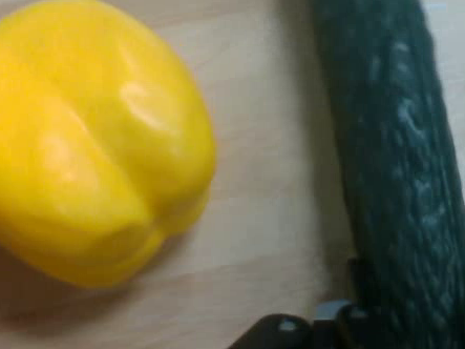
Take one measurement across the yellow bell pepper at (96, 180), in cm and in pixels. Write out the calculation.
Real size ≈ 8.3 cm
Opposite edges: (96, 1), (96, 286)
Size in the image = 286 - 1 = 285 px
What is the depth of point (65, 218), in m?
0.161
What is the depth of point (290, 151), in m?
0.232
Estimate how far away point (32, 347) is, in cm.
21.3
